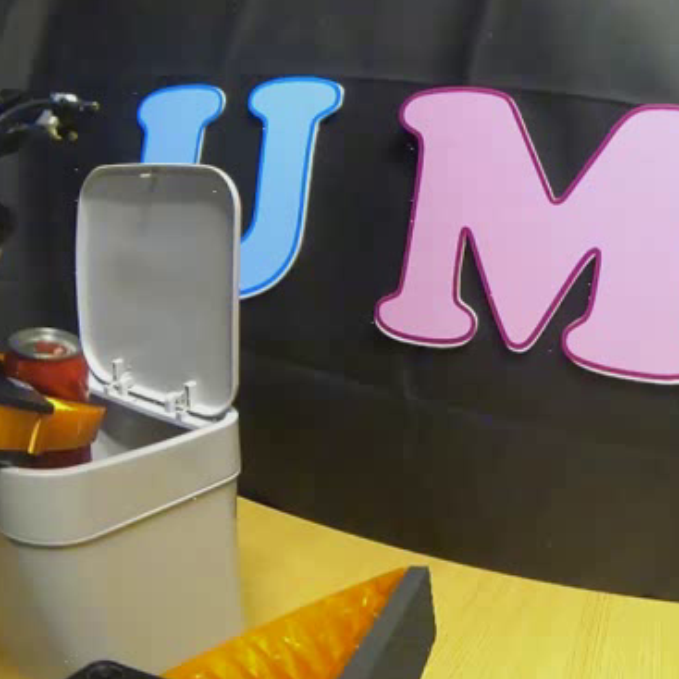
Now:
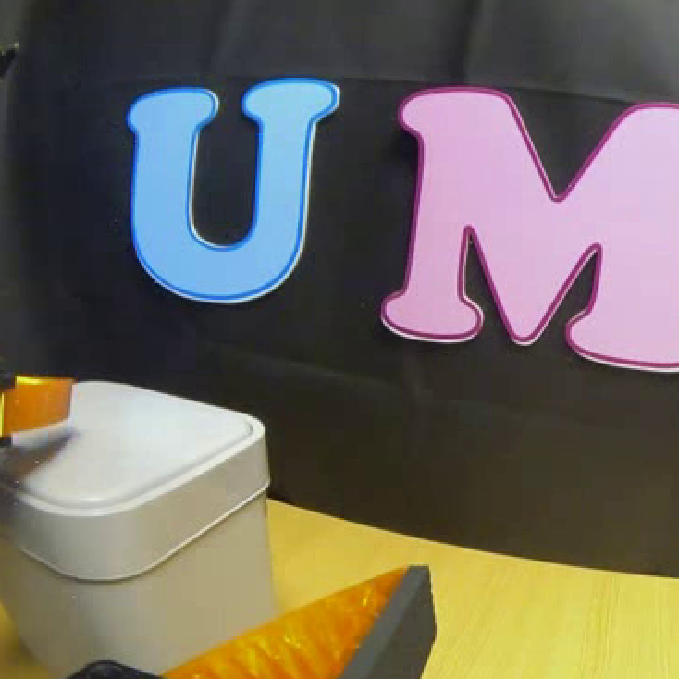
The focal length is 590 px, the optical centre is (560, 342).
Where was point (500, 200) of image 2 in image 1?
[499, 202]
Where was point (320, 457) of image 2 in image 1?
[310, 464]
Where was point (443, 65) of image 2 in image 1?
[447, 66]
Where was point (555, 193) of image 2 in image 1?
[555, 195]
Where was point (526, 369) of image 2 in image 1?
[521, 377]
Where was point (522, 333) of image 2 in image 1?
[517, 340]
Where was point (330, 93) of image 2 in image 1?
[334, 92]
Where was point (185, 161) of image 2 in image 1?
[191, 158]
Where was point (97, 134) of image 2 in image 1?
[107, 128]
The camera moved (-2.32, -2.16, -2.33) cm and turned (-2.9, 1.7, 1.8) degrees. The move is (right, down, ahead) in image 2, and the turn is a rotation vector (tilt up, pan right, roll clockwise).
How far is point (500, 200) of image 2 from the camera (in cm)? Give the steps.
Match in image 1: (499, 202)
Lens distortion: too large to triangulate
Depth by eye ~ 61.3 cm
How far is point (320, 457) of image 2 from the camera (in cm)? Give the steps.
Match in image 1: (310, 464)
Lens distortion: too large to triangulate
Depth by eye ~ 75.3 cm
